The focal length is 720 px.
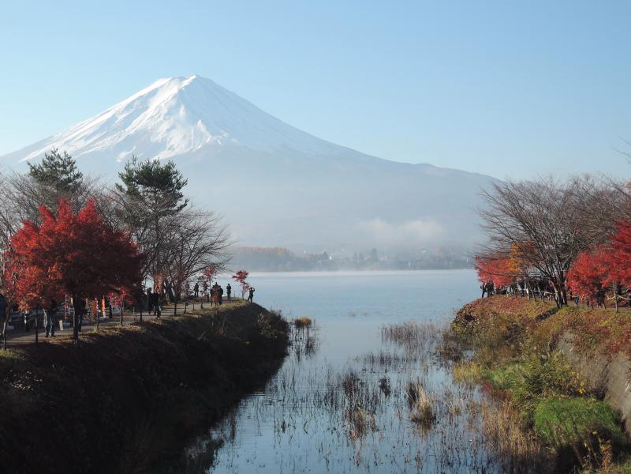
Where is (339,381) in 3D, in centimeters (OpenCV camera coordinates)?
(114, 681, 3428)

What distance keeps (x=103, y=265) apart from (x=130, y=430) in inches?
272

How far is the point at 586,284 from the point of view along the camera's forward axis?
34719mm

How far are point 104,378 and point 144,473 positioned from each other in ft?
14.7

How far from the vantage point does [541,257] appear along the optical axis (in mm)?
45094

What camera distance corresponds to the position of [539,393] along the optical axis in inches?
1012

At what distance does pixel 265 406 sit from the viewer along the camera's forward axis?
29719 millimetres

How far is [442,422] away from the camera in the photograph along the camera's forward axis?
25.5 m

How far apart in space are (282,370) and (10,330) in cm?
1427

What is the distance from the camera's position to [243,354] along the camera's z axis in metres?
39.4

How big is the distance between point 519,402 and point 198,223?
48.6m

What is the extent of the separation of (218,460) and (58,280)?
8465 mm

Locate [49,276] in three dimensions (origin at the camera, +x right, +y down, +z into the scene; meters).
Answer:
(-9.02, 1.35, 24.58)

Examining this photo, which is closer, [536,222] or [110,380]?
[110,380]

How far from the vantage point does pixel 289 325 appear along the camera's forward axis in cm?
6419

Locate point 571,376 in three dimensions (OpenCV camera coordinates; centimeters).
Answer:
(902, 491, 2556)

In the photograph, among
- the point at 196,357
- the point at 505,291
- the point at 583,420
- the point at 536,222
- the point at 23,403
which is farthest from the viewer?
the point at 505,291

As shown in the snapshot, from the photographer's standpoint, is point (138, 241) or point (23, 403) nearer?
point (23, 403)

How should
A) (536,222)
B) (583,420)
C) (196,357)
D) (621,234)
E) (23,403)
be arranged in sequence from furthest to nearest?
(536,222) → (196,357) → (621,234) → (583,420) → (23,403)

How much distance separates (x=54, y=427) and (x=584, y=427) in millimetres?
14669

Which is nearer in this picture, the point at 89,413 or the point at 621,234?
the point at 89,413

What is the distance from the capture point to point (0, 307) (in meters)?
28.3

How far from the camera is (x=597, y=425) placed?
20969 mm
